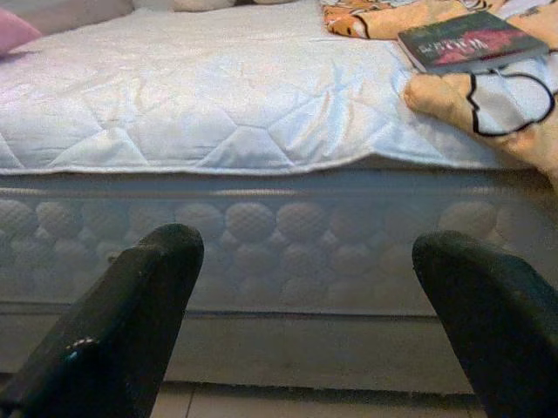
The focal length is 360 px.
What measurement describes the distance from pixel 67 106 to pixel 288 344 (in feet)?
1.60

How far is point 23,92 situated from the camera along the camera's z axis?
530mm

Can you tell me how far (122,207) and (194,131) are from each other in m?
0.14

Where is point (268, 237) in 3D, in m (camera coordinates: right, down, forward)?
(-0.019, 0.037, 0.465)

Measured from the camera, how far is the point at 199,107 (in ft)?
1.51

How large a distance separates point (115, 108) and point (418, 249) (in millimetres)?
486

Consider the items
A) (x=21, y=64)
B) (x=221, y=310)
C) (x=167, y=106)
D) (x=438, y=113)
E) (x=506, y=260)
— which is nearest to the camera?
(x=506, y=260)

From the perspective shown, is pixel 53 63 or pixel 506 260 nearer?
pixel 506 260

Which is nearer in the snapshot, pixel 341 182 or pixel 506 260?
pixel 506 260

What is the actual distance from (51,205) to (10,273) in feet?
0.56

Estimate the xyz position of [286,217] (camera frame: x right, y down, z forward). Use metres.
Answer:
(0.004, 0.010, 0.447)

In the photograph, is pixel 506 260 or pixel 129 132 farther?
pixel 129 132

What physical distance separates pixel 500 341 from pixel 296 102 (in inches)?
16.51

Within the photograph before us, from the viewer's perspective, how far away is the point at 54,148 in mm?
451

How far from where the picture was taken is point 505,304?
66 millimetres

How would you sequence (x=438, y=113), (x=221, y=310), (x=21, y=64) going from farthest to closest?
1. (x=21, y=64)
2. (x=221, y=310)
3. (x=438, y=113)

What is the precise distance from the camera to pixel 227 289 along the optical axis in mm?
524

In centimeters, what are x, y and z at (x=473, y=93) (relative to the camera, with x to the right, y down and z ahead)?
(21.3, -12.9, 39.6)

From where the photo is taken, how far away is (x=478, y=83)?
40.2cm

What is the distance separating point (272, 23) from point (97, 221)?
694 mm

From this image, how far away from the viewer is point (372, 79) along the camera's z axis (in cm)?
46.6

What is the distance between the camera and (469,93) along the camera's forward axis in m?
0.40

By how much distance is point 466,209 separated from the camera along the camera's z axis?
416 millimetres
